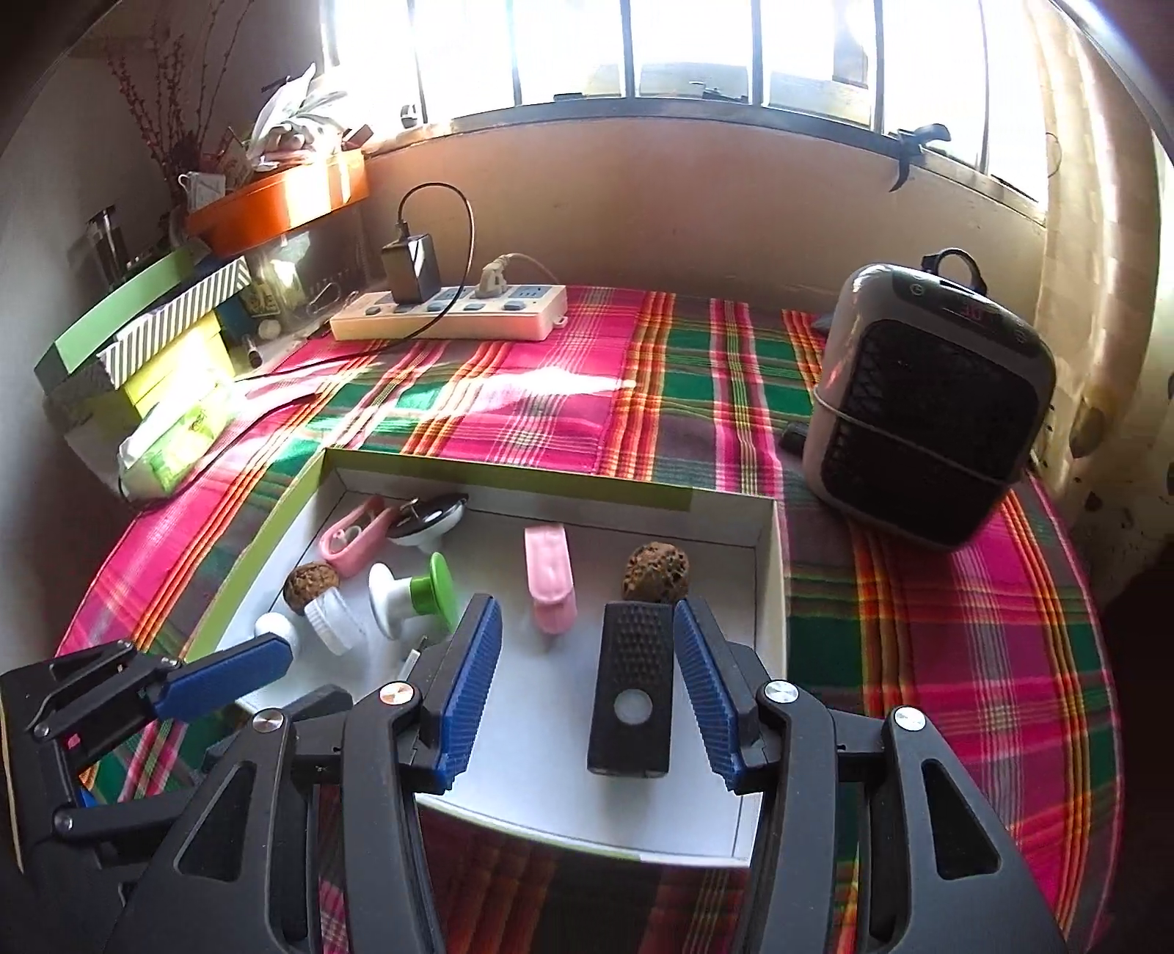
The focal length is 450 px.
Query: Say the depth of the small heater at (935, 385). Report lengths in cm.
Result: I'd say 14.3cm.
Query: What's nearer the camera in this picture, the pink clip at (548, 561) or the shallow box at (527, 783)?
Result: The shallow box is the nearer one.
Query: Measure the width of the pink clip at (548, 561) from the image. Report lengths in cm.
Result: Around 1.8cm across.
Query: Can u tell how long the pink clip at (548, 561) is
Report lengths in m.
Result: 0.046m end to end.
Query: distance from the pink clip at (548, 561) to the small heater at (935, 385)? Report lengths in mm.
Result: 181mm or so.
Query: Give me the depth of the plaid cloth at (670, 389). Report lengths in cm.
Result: Somewhere near 31.0cm.
